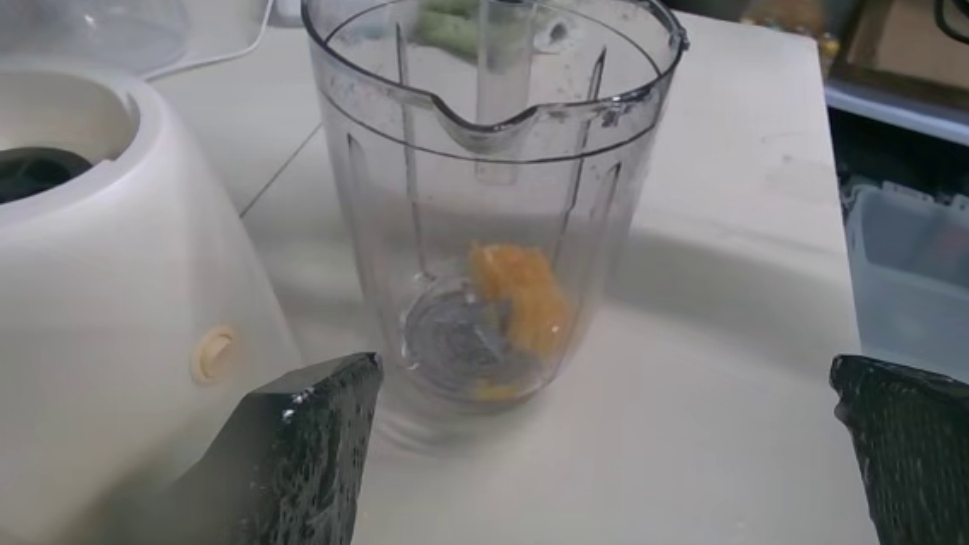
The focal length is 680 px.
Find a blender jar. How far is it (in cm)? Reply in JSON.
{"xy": [496, 72], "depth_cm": 29.1}
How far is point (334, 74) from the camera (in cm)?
19.0
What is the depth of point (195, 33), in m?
0.538
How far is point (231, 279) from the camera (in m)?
0.239
